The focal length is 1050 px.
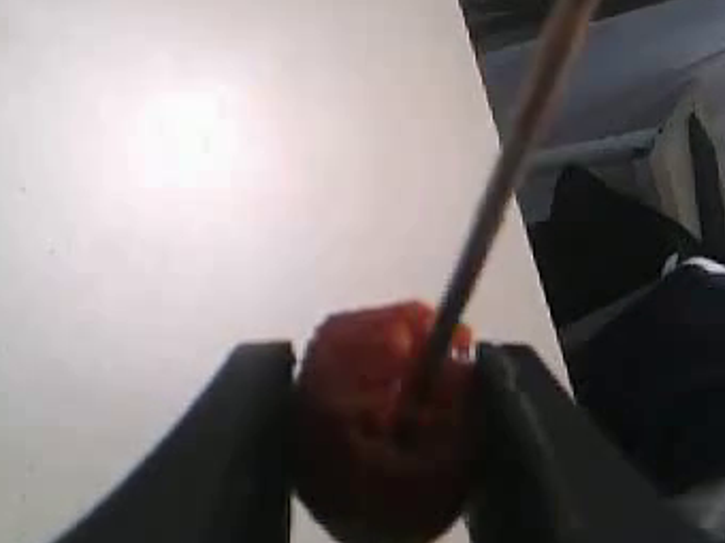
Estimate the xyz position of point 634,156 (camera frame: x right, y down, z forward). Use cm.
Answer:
(46.0, -19.4, 175.9)

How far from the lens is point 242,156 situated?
478 mm

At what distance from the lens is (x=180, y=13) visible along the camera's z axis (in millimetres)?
451

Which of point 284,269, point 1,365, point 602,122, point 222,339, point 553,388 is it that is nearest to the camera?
point 553,388

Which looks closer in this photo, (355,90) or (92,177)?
(92,177)

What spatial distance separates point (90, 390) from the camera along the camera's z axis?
367 millimetres

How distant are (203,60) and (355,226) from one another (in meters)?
0.143

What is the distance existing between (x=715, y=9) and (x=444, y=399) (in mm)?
2222

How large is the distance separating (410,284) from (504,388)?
0.515m

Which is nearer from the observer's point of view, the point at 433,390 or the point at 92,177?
the point at 433,390

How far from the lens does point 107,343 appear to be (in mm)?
378

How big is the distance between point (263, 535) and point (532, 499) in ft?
0.087

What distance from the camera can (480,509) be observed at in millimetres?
114

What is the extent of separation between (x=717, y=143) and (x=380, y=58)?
155.0cm

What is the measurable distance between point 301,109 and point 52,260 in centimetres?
20.7

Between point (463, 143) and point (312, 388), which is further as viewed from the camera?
point (463, 143)

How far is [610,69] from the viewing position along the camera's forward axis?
2.156 m

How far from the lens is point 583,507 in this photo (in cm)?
8.5

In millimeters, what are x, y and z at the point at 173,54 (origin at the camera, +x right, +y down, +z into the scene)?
(-81, -92, 441)

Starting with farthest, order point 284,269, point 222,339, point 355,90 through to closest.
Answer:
1. point 355,90
2. point 284,269
3. point 222,339

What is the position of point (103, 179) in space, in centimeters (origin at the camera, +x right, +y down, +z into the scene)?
(-9.6, -3.4, 38.9)

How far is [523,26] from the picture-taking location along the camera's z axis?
2497 mm

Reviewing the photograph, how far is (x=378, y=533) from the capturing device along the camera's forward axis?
109 mm
